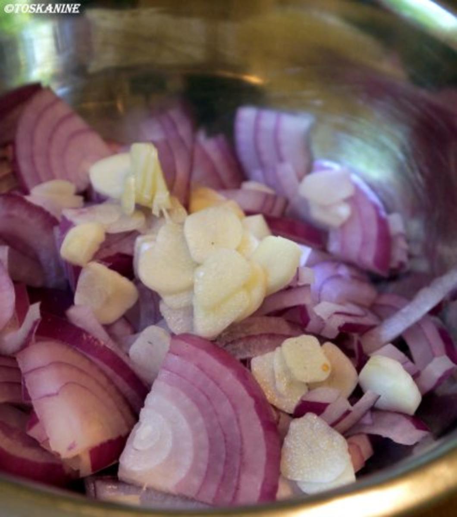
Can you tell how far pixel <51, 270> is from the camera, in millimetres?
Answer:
294 mm
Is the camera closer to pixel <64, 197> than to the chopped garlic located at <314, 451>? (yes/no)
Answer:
no
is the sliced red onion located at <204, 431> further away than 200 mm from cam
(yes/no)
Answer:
yes
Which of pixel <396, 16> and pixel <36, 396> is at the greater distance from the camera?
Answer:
pixel <396, 16>
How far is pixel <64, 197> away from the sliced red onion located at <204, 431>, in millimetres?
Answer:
98 mm
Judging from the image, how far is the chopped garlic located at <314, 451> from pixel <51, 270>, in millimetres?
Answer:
96 mm
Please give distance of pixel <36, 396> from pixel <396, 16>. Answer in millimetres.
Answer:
163 mm
